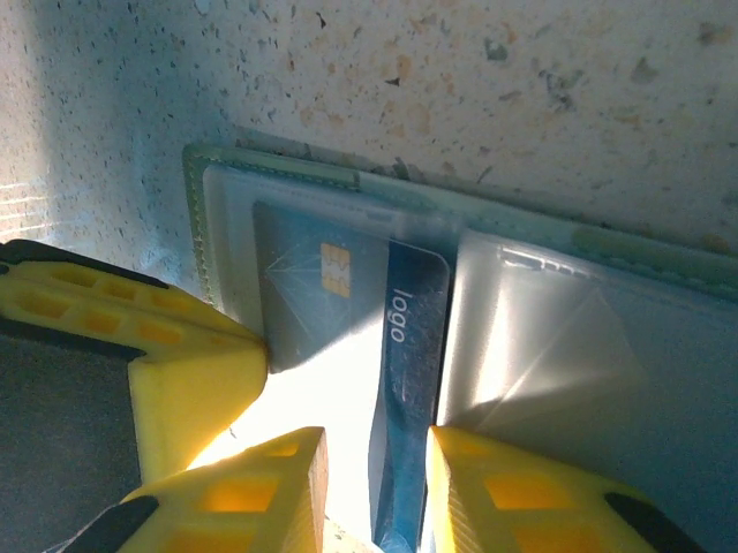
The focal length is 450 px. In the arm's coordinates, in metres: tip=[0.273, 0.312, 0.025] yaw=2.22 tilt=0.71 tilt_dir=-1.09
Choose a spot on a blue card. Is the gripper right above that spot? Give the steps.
Blue card: at (409, 330)
Where the gripper would land: (406, 424)
Offset right in the picture ≈ 0.001 m
Offset up in the picture ≈ 0.024 m
Picture right, in the arm's axes = (cos(yaw), sin(yaw)) = (cos(2.22), sin(2.22)) = (-0.605, 0.797)
Picture up, in the arm's axes = (-sin(yaw), cos(yaw)) = (-0.797, -0.605)
Move = offset right · picture right + offset up · picture up = 0.001 · (-0.605, 0.797) + 0.024 · (-0.797, -0.605) = (-0.020, -0.014) m
Target = tip + move = (0.273, 0.312) + (-0.020, -0.014) = (0.253, 0.298) m
Length of the move = √((-0.020)² + (-0.014)²) = 0.024 m
Lined up (within 0.02 m)? 0.024 ≥ 0.02, so no
